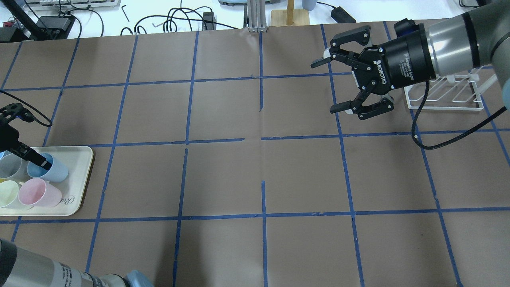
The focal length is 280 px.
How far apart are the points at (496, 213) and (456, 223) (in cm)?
11.8
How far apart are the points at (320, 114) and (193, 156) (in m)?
0.43
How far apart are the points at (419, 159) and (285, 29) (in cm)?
65.4
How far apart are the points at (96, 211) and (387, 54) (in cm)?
84.3
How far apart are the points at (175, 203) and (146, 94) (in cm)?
41.6
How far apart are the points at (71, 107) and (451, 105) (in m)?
1.28
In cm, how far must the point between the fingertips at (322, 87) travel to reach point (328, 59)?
5.9
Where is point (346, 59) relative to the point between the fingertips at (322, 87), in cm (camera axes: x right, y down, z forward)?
2.3, -3.1, -6.2
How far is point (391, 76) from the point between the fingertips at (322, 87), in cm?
12.3
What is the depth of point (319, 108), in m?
0.92
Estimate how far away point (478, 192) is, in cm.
78.2
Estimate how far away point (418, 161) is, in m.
0.83
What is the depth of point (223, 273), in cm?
73.0
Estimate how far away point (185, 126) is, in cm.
91.4
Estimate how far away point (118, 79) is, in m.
1.01
